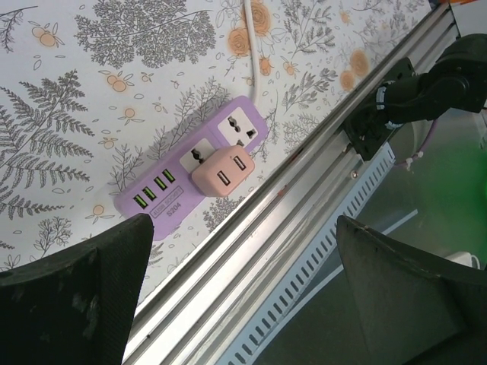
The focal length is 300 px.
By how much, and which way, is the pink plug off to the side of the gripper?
1 cm to the left

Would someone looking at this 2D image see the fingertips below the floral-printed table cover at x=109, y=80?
yes

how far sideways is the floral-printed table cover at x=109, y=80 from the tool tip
12 cm to the left

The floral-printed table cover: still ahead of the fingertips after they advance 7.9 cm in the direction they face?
yes

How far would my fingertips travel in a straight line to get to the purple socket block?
12 cm

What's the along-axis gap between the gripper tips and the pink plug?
8 cm

